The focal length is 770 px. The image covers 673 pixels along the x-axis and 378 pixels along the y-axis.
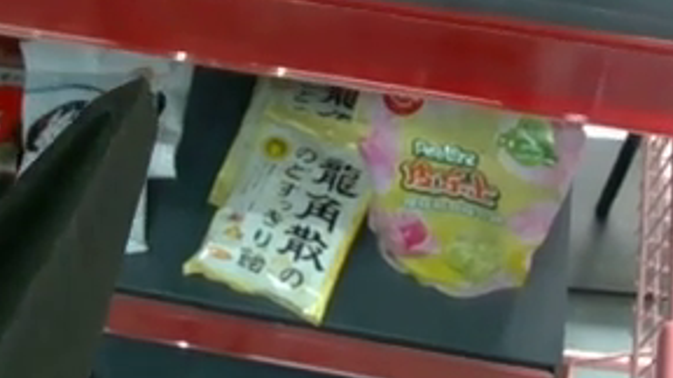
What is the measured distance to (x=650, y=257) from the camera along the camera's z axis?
20.87 inches

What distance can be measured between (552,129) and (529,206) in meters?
0.064

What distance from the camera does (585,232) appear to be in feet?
4.038

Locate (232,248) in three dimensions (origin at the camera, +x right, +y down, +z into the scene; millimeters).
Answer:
(-90, 52, 684)

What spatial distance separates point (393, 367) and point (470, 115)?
248 millimetres

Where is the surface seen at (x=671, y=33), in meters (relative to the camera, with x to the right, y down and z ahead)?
(0.129, -0.060, 0.282)

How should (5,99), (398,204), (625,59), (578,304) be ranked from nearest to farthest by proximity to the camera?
(625,59), (398,204), (5,99), (578,304)

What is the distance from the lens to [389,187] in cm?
61.2

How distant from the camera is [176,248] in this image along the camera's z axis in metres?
0.711

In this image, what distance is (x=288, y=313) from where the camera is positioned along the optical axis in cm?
67.5

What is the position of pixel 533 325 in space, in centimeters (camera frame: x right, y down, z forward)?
(17.1, 11.8, 66.1)

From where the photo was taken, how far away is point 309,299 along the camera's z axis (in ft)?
2.190

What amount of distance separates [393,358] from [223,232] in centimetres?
18.6

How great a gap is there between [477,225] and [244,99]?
0.304 meters

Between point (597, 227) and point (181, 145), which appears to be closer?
point (181, 145)

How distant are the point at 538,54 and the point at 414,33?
0.164ft

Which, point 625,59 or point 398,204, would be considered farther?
point 398,204

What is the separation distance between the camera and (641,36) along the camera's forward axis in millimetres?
286

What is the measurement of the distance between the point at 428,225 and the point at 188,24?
1.128 ft

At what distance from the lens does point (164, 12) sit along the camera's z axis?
0.320 metres

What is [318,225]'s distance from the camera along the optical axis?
2.270 ft

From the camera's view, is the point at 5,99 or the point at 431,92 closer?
the point at 431,92

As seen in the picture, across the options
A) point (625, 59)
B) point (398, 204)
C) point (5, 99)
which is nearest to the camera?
point (625, 59)
